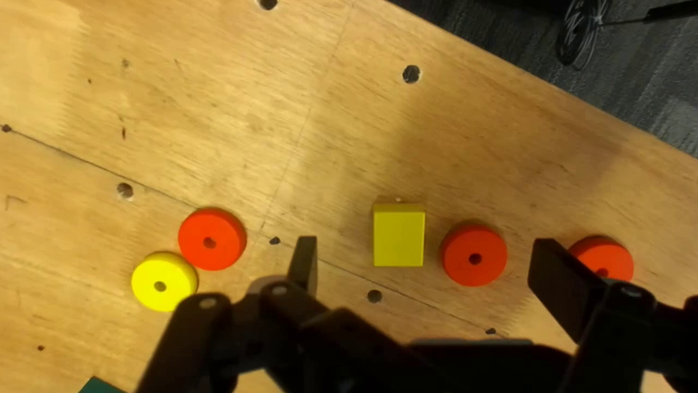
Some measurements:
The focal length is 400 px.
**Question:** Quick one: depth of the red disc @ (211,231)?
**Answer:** 22.6 cm

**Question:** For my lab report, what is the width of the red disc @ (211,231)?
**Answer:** 3.7 cm

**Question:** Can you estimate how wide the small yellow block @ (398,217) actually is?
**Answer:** 2.7 cm

